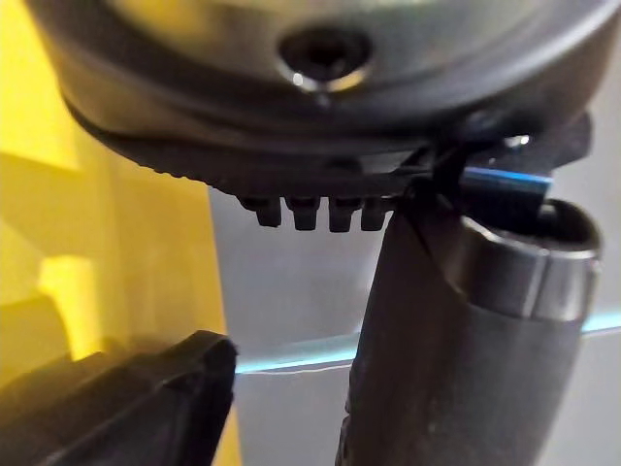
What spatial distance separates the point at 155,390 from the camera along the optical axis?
0.071 m

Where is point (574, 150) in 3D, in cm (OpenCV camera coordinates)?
(4.5, -1.7, 5.1)

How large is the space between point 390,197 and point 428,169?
0.099 ft

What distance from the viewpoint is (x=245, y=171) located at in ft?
0.202

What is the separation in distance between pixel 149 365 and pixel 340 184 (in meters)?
0.069

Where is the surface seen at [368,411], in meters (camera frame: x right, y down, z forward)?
(0.011, 0.039, 0.069)

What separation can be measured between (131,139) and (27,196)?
0.033 meters

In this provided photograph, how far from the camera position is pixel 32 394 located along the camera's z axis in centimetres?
6.2

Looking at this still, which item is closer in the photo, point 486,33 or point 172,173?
point 486,33

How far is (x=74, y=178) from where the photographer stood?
74mm

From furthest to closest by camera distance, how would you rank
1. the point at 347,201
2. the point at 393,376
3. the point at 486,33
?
the point at 347,201
the point at 393,376
the point at 486,33

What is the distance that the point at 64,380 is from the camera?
6.8 centimetres

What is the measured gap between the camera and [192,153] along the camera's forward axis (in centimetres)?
5.8

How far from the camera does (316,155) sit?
0.182ft

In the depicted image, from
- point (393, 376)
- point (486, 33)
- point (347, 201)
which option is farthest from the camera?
point (347, 201)

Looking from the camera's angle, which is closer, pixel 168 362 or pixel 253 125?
pixel 253 125

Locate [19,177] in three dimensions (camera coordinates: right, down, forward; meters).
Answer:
(-0.070, -0.017, 0.065)

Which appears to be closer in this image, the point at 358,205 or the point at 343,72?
the point at 343,72

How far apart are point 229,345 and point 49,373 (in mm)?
45

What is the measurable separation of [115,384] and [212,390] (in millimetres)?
27

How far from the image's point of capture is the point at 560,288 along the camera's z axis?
4.7 cm

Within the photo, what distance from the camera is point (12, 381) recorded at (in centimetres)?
6.0

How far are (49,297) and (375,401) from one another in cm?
8.0
